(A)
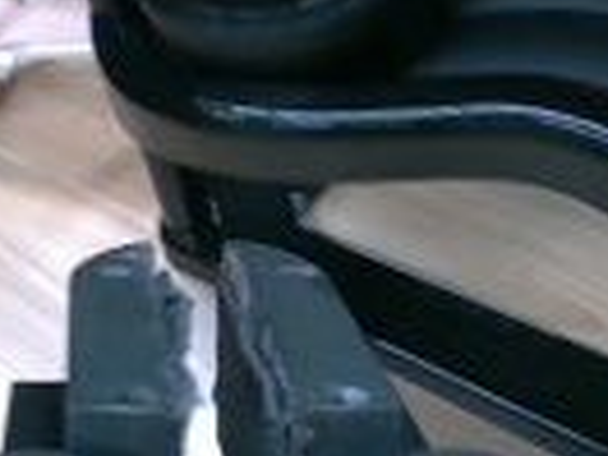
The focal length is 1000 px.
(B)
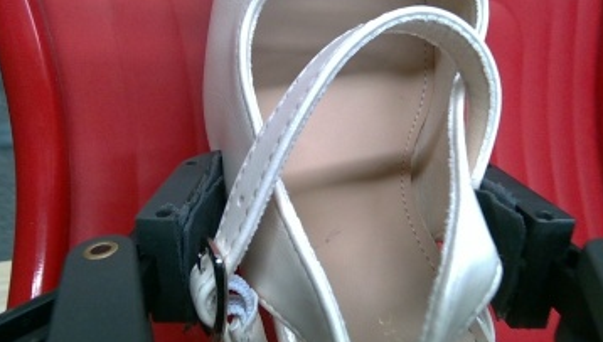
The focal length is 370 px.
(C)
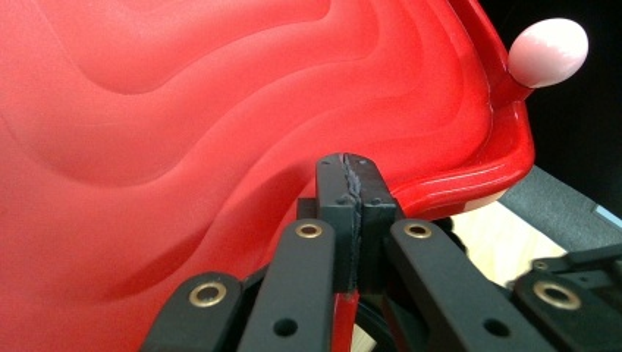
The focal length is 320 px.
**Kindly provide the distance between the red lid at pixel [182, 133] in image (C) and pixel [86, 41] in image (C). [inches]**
1.3

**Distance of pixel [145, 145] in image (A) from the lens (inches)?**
10.0

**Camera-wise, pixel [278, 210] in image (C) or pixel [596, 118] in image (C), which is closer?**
pixel [278, 210] in image (C)

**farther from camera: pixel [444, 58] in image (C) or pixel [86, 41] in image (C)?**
pixel [444, 58] in image (C)

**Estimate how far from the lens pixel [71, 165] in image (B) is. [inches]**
4.3

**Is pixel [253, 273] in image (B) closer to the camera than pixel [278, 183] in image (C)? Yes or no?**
Yes

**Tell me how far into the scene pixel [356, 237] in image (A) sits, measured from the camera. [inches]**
13.5

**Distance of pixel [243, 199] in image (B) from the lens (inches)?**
2.9

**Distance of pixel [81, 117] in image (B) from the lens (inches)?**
4.3

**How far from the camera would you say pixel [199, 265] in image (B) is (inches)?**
2.9

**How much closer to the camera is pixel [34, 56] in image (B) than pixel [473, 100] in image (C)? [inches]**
2.5

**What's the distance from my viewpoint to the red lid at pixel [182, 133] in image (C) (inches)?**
3.7

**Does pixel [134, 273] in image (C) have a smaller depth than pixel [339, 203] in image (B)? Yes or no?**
Yes

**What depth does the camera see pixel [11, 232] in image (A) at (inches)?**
14.4

